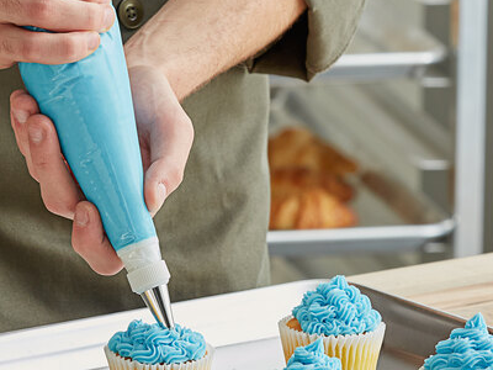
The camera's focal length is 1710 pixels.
For this photo, is the spot at pixel (222,128) or the spot at pixel (110,147) closer to the camera?
Answer: The spot at pixel (110,147).
is the cupcake at (158,348) closer than 200 centimeters to the camera
Answer: Yes.
What's the distance between the spot at pixel (62,63) and the cupcake at (158,348) in cm?
Answer: Around 22.4 centimeters.
What is the distance between the camera and the cupcake liner at (138,365) in cm?
Answer: Around 110.8 centimeters.
Give me the range from the camera to the spot at pixel (62,63). (Unit: cm)
Answer: Around 100.4 centimeters.
Is the spot at pixel (56,156) less than 130 centimeters out from the lens?
Answer: Yes.
If I drew a straight line from the cupcake liner at (138,365) to the spot at pixel (222,128), how long would it be in cm?
Answer: Around 27.9 centimeters.
